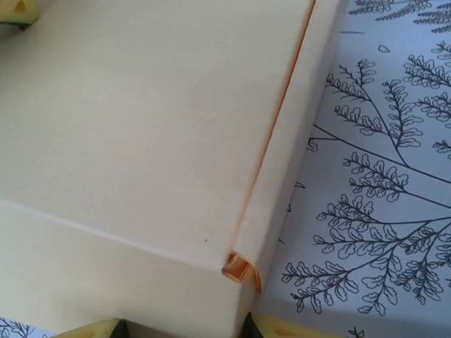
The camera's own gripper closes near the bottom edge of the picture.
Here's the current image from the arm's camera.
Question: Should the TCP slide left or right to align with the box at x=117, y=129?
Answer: left

